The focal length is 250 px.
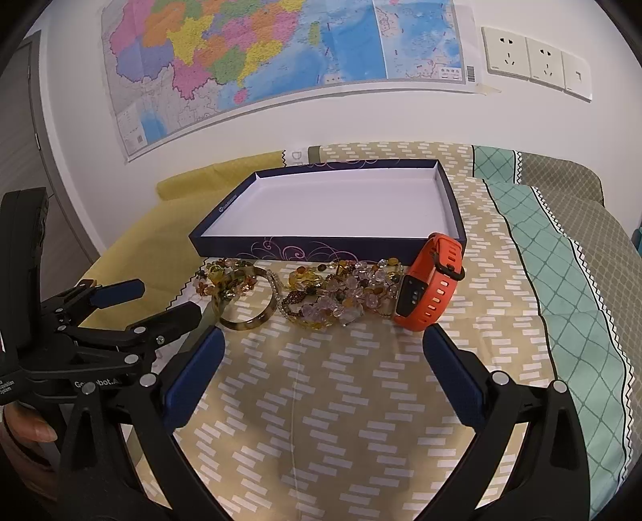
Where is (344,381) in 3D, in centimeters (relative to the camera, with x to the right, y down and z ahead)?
(1.4, 7.9, 14.4)

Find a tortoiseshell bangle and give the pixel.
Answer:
(249, 308)

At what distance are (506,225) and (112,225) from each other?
4.482 ft

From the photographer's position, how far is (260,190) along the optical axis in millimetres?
401

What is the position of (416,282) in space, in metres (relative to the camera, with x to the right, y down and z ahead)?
(0.071, 0.019, 0.179)

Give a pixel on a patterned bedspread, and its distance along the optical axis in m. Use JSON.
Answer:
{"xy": [361, 400], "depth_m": 0.131}

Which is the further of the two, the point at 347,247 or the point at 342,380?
the point at 347,247

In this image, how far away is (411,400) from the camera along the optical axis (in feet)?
0.405

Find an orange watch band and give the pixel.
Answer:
[431,280]

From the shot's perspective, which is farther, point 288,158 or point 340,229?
point 288,158

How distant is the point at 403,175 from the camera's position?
33.0 cm

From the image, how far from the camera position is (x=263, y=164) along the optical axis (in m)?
0.457

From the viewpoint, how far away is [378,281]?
186 mm

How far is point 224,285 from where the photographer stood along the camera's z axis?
23.1cm

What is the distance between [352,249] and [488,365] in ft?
0.478

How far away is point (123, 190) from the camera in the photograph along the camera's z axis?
67.7 cm

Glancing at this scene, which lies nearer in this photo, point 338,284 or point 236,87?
point 338,284

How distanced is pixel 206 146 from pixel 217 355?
0.543 metres

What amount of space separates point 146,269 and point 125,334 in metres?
0.254

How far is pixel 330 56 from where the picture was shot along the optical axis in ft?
1.028
